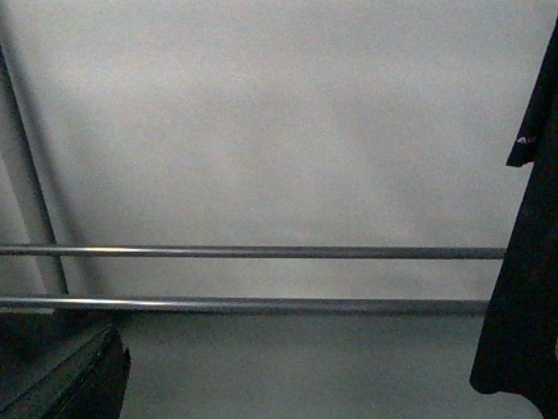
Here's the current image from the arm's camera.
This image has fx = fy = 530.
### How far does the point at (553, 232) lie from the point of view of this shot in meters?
The camera is 0.74 metres from the point at (553, 232).

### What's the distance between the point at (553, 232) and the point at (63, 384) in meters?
~0.79 metres

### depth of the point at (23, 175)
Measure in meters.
Maybe 1.46 metres.

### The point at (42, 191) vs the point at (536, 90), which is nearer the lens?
The point at (536, 90) is in front.

